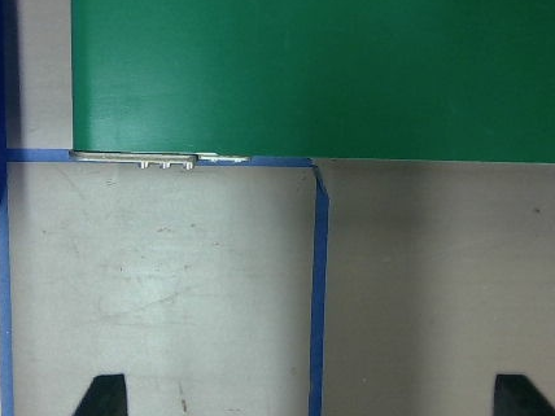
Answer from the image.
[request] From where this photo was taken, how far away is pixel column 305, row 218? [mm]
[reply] I'd estimate 454 millimetres.
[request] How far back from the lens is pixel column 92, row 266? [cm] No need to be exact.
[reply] Depth: 46 centimetres.
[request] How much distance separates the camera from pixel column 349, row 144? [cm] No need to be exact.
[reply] 37 centimetres or so.
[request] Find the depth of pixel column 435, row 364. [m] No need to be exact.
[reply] Its depth is about 0.48 metres.
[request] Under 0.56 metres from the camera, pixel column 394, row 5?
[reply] yep
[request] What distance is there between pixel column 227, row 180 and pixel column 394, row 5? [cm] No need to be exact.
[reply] About 17 centimetres apart.
